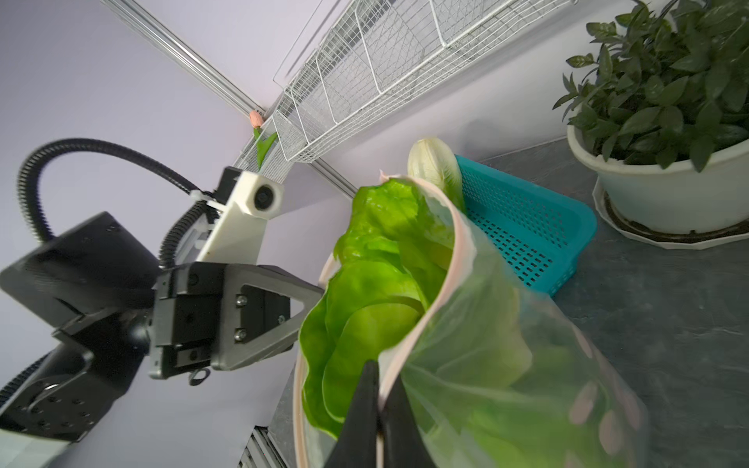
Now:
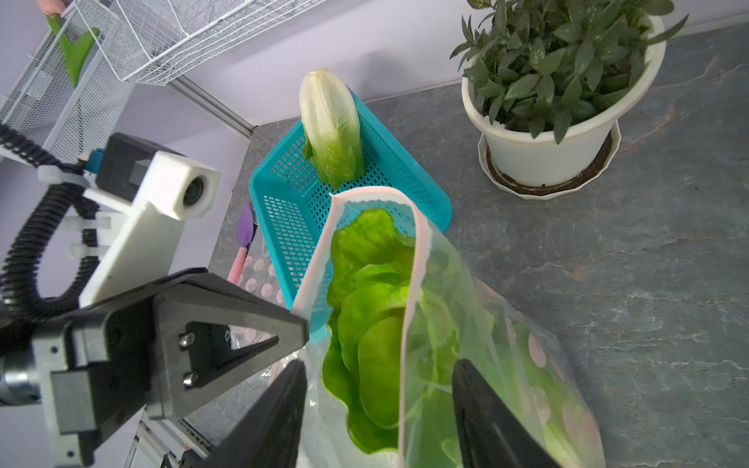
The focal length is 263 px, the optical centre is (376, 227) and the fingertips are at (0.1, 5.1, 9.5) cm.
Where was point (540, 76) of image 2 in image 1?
[662, 108]
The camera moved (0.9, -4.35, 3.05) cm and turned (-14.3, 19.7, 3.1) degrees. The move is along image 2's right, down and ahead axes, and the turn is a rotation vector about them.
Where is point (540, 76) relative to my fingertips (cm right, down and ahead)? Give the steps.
Match in image 1: (662, 108)
Lens distortion: small
With the camera's turn undone = (662, 108) rotated by (14.3, -19.7, -3.1) degrees = (531, 50)
Shift in y = 50 - 76 = -26 px
Pixels from centre = 50 - 227 = -177 px
Depth = (focal length · move down - pixels from centre · move ahead) / shift = (263 · (-4.35) - (-177) · 3.05) / (-26) = (-1144.05 - (-539.85)) / (-26) = -604.2 / (-26) = 23.2 cm
Right of the camera ≈ 14.5 cm
Down from the camera ≈ -12.5 cm
Offset = (right, down, depth) - fingertips = (14.5, -12.5, 23.2) - (0.1, 5.1, 9.5) = (14.4, -17.6, 13.7) cm
Would closing now pinch that exact spot? no
